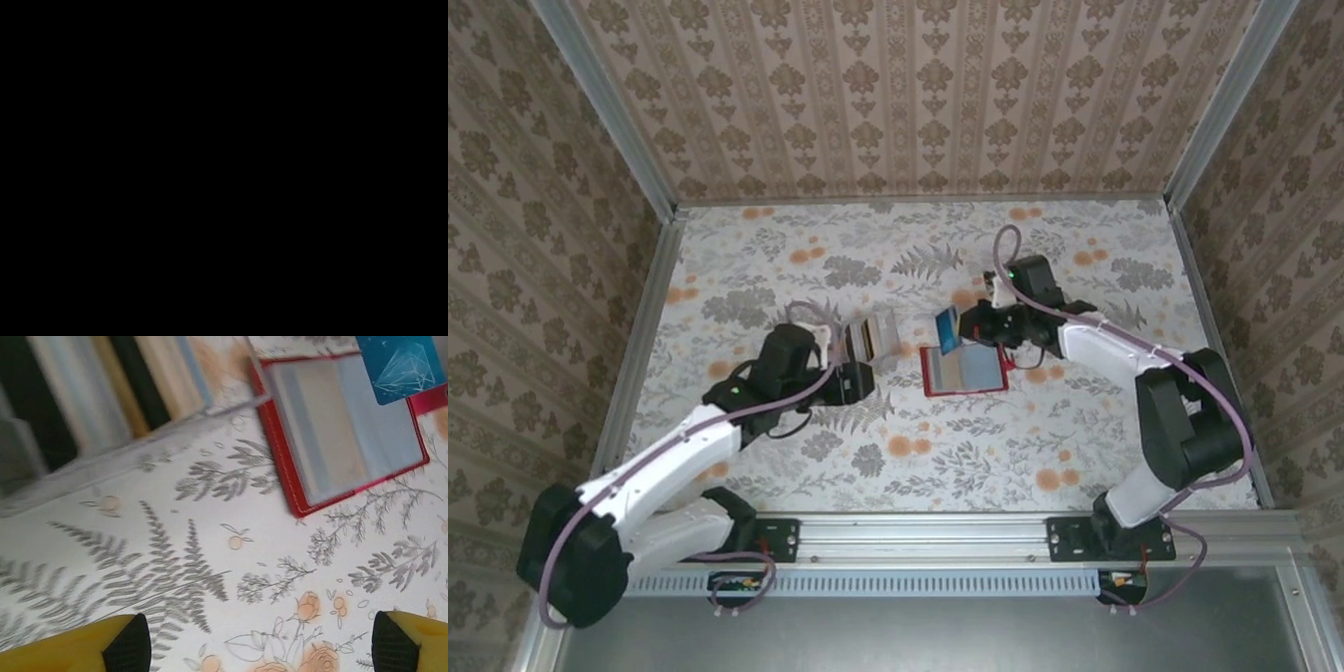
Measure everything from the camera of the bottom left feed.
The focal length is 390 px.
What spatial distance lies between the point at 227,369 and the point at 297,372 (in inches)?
1.98

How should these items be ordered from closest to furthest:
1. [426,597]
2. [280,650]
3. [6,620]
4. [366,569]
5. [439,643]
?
[439,643]
[6,620]
[280,650]
[366,569]
[426,597]

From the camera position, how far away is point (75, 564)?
7.43 inches

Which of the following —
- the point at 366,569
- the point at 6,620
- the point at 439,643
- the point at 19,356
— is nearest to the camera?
the point at 439,643

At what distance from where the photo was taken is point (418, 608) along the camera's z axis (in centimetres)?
29.5

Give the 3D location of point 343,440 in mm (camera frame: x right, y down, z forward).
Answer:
(85, -45, 269)

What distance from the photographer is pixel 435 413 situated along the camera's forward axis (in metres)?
0.344

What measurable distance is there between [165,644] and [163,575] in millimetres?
34

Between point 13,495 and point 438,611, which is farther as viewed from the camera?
point 438,611

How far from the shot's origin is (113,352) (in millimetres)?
151

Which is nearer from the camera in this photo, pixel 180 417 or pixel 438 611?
pixel 180 417

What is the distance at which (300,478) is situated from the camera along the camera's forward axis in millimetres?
247

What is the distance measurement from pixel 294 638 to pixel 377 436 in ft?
0.530

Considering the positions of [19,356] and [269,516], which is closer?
[19,356]

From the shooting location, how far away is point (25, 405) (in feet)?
0.475

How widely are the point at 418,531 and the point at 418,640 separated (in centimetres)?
26.8

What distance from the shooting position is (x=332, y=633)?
0.830 ft

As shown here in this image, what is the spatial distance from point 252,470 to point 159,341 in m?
0.109

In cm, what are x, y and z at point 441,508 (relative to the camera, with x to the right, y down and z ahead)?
(19.1, 0.4, 32.8)

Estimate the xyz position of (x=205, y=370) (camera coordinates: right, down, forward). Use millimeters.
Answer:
(-11, -81, 236)

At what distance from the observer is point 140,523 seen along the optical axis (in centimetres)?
20.6

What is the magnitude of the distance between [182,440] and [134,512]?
50 millimetres

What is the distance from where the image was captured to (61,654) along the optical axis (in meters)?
0.074
